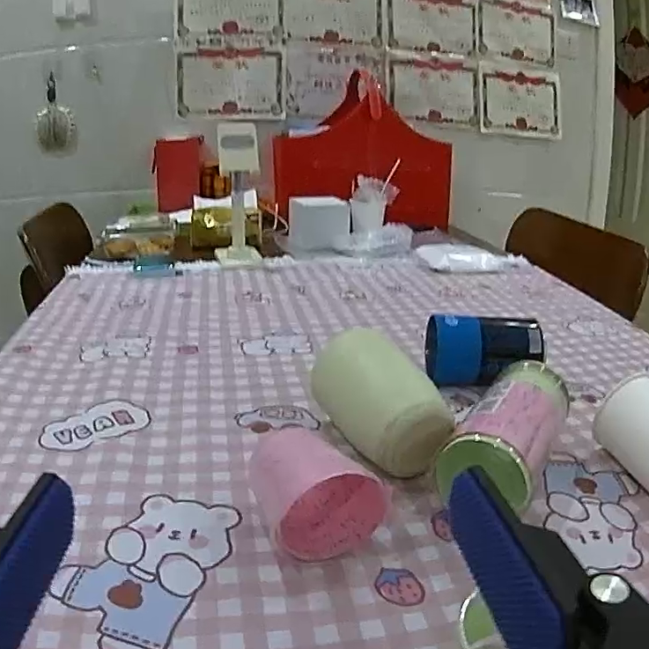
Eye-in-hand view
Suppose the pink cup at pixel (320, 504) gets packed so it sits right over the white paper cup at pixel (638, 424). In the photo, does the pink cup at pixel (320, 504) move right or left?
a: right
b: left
a
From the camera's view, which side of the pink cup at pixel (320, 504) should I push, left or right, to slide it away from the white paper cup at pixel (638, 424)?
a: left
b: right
b
